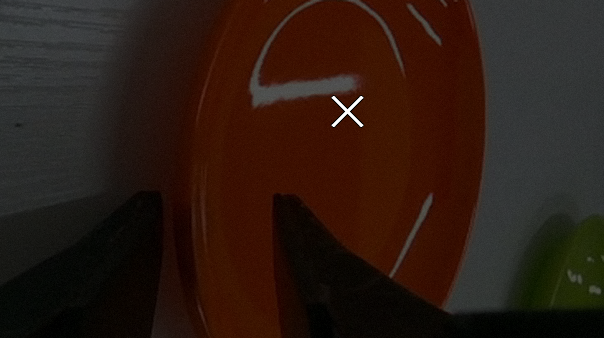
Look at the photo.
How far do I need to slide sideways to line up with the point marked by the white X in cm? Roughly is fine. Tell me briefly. Best guess: 4 cm to the right.
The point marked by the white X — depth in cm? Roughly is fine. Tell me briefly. 19 cm.
